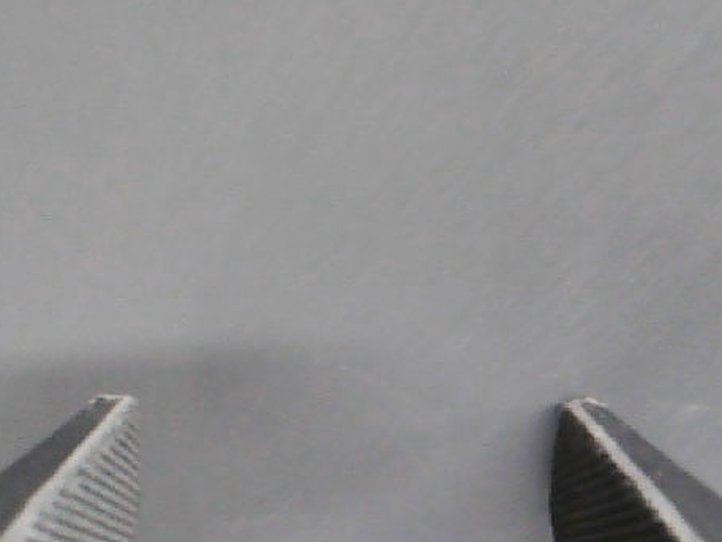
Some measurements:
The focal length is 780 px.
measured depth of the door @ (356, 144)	11.4 centimeters.
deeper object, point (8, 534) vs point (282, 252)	Point (282, 252).
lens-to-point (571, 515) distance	11.3 centimeters.
